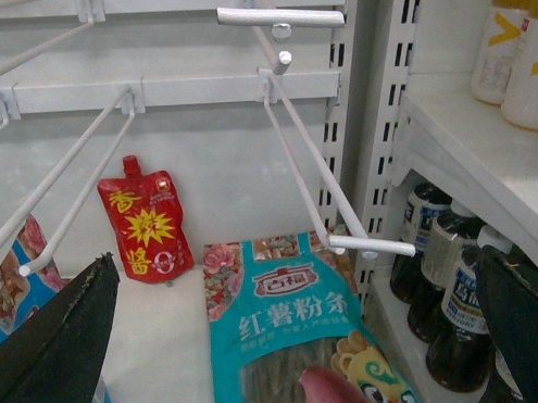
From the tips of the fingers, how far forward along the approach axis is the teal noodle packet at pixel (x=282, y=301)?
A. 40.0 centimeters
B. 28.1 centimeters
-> B. 28.1 centimeters
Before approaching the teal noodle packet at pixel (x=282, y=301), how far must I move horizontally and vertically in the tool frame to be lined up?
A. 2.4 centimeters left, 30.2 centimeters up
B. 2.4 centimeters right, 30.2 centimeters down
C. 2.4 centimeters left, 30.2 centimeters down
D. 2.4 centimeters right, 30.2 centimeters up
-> B. 2.4 centimeters right, 30.2 centimeters down
